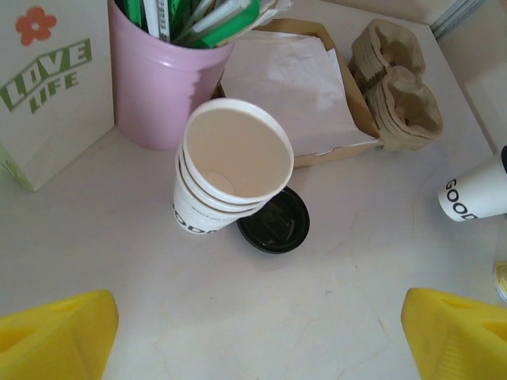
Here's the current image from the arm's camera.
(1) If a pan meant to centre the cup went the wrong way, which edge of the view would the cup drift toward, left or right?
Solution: right
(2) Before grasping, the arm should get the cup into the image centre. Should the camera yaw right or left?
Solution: right
